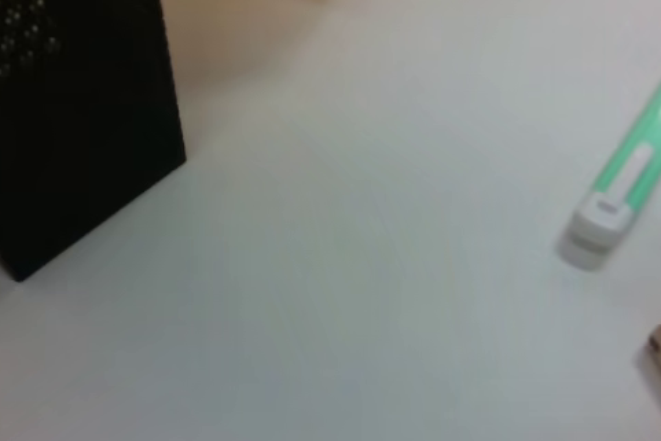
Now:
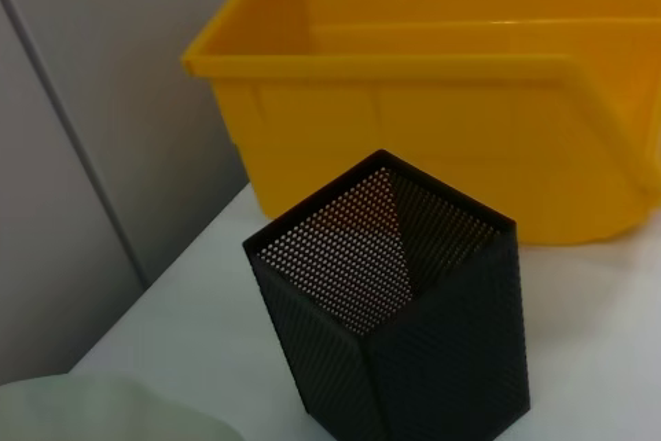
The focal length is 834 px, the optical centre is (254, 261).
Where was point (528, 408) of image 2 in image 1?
[184, 158]
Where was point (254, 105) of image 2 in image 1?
out of view
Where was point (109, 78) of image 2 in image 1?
out of view
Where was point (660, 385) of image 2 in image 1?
[339, 133]
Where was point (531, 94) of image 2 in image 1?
out of view
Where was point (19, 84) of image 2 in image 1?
out of view
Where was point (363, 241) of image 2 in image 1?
out of view
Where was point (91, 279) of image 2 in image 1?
out of view
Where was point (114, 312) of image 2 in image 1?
out of view
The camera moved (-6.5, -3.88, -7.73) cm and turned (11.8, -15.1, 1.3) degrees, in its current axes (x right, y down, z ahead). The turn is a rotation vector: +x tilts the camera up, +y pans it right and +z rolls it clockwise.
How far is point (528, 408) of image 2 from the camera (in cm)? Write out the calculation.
Match in image 1: (184, 158)
Lens distortion: small
With the camera's turn undone = (184, 158) rotated by (-11.8, 15.1, -1.3) degrees = (406, 330)
Disparity in x = 406 − 528 = -122 px
Pixels from centre = 406 − 254 = 152 px
Depth = (focal length × move right − pixels from centre × move ahead) / disparity = (834 × (-6.5) − 152 × (-7.73)) / (-122) = (-5421 − (-1174.96)) / (-122) = -4246.04 / (-122) = 34.8 cm
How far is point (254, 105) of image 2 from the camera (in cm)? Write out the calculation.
Match in image 1: out of view, so can't triangulate
Depth ≈ 41.5 cm
